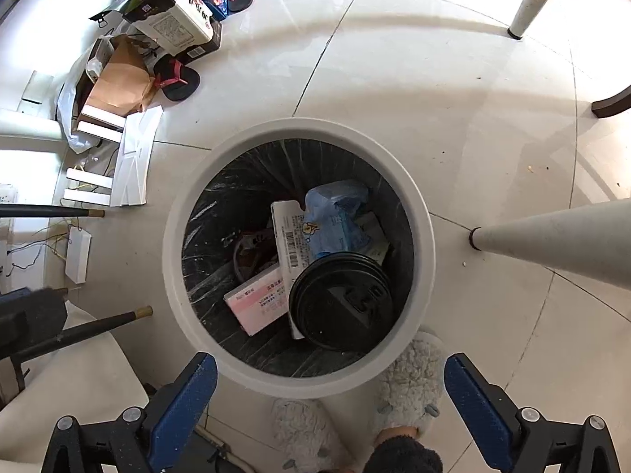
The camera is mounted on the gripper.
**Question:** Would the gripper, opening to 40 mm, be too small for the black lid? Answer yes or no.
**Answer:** yes

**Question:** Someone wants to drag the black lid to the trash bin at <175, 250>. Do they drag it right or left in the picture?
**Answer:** left

